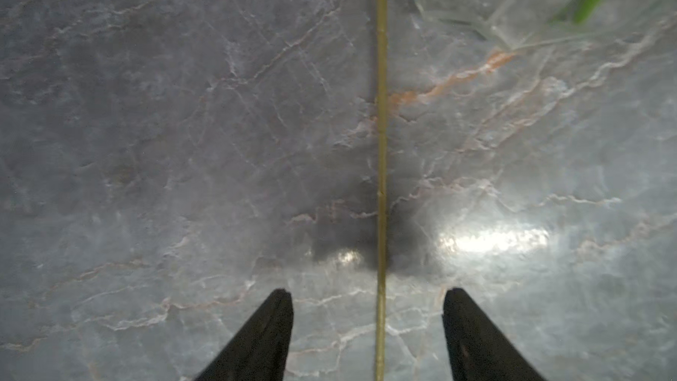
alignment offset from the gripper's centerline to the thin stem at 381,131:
Right: 1 cm / up: 5 cm.
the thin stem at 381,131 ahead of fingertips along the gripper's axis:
4 cm.
